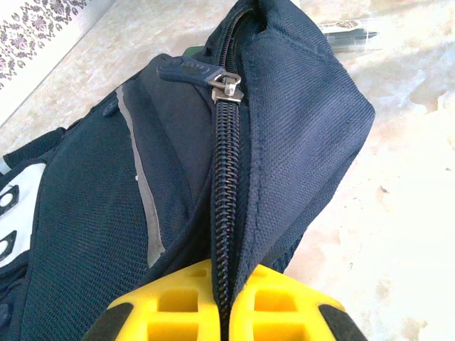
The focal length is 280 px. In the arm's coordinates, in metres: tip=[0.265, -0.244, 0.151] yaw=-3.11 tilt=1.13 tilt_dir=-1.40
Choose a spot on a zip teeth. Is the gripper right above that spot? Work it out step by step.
Zip teeth: pixel (227, 185)
Going straight down, the gripper lands at: (225, 274)
Offset right in the picture ≈ 0.009 m
Offset up in the picture ≈ 0.012 m
Picture right, in the arm's axes = (cos(yaw), sin(yaw)) = (cos(-3.11), sin(-3.11)) = (-1.000, -0.032)
Picture up, in the arm's axes = (-sin(yaw), cos(yaw)) = (0.032, -1.000)
Move = offset right · picture right + offset up · picture up = 0.009 · (-1.000, -0.032) + 0.012 · (0.032, -1.000) = (-0.009, -0.012) m
Target = tip + move = (0.265, -0.244) + (-0.009, -0.012) = (0.256, -0.256) m
Distance to move = √((-0.009)² + (-0.012)²) = 0.015 m
Lined up (within 0.02 m)? 0.015 < 0.02, so yes
